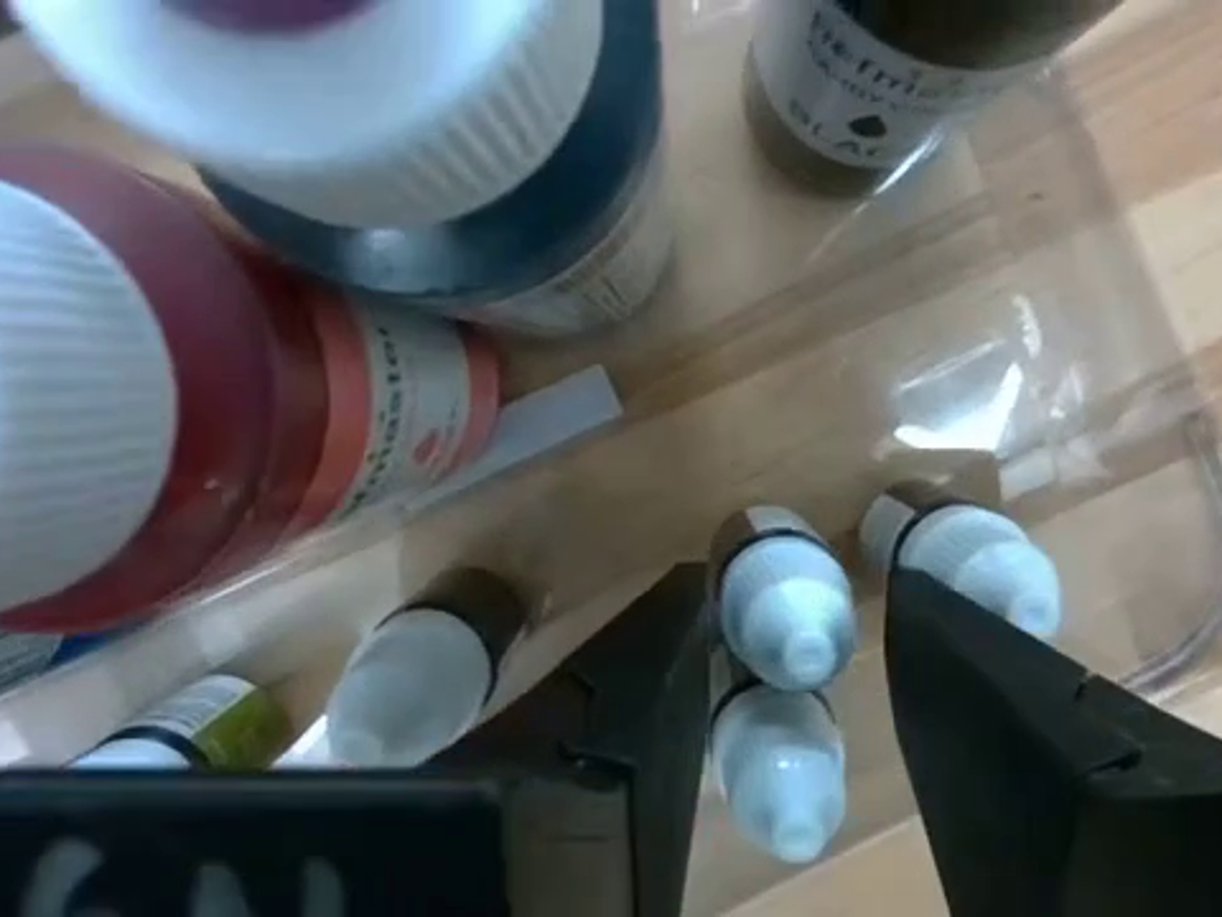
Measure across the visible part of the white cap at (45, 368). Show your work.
Actual span ≈ 2.4 cm
Edges: (45, 205), (45, 594)
Apparent span = 594 − 205 = 389 px
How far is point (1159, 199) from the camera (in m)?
0.140
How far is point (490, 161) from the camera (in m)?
0.054
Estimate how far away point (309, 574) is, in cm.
13.8
